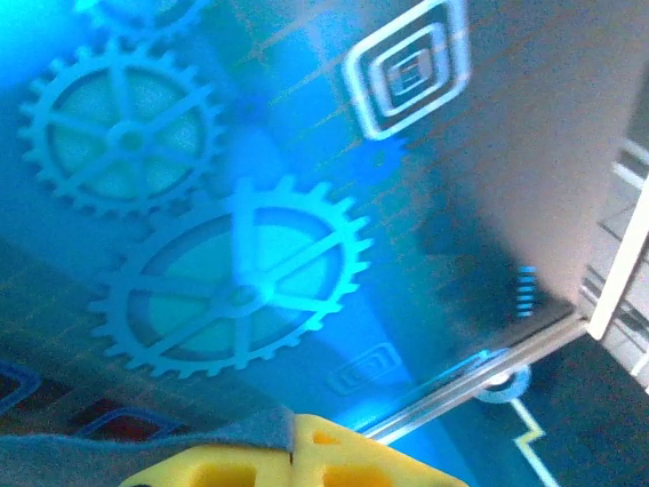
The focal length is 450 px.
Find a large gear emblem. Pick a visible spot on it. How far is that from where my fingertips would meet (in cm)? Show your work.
Where the fingertips would meet: at (291, 437), depth ≈ 9.3 cm
Large gear emblem: at (225, 285), depth ≈ 42.9 cm
Ahead = object depth − fingertip depth = 42.9 − 9.3 = 33.6 cm
Right of the fingertips ≈ -5.9 cm
Down from the fingertips ≈ -2.3 cm
Total distance = √(ahead² + right² + down²) = √(33.6² + (-5.9)² + (-2.3)²) = 34.2 cm
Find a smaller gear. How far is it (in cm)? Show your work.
Position in the image: (131, 20)
Opposite edges: (91, 21), (198, 21)
Size in the image = 198 − 91 = 107 px
Physical size ≈ 5.6 cm
Distance from the camera = focal length × physical size / size in the image = 450 × 5.6 / 107 = 23.6 cm
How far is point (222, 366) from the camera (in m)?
0.537
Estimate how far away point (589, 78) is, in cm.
40.0
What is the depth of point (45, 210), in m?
0.300
